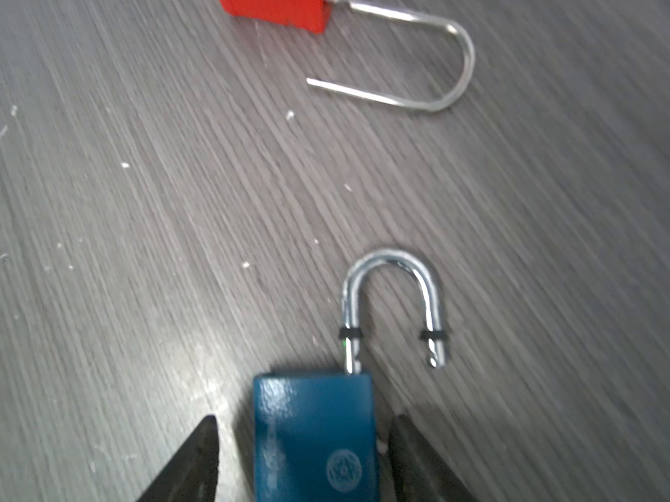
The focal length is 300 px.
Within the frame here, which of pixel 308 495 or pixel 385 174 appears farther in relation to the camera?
pixel 385 174

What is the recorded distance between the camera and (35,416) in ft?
0.351

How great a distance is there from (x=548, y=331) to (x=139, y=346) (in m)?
0.143

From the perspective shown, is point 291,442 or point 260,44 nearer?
point 291,442

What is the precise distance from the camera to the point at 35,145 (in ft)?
0.415

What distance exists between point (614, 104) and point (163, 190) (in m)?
0.167

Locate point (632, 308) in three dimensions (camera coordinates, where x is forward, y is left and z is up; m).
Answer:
(0.103, -0.091, -0.017)

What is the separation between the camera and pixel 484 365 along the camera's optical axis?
102 millimetres

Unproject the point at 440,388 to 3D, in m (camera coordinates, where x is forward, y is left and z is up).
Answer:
(0.101, -0.034, -0.042)

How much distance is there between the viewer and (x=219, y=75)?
126 millimetres

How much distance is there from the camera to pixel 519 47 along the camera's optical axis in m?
0.119

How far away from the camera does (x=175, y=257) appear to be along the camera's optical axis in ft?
0.374

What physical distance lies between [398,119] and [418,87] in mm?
14

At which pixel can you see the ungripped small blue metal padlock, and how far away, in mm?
(315, 438), 90 mm

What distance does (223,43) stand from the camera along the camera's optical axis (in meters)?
0.128

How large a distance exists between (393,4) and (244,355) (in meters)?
0.141

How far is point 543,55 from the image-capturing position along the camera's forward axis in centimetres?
11.8
